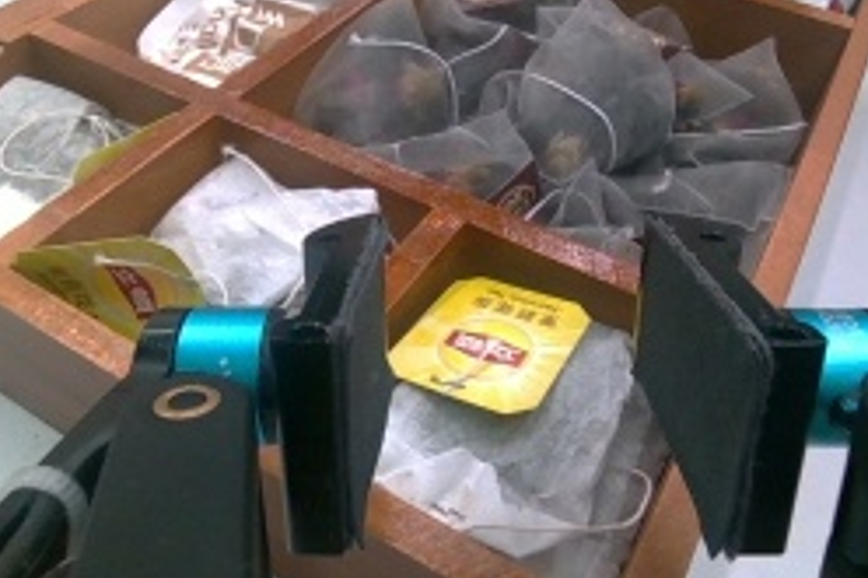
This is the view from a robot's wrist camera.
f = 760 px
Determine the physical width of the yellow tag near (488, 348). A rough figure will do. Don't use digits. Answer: Twenty-seven millimetres.
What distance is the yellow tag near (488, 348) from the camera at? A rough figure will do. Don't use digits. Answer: One hundred thirty-one millimetres.
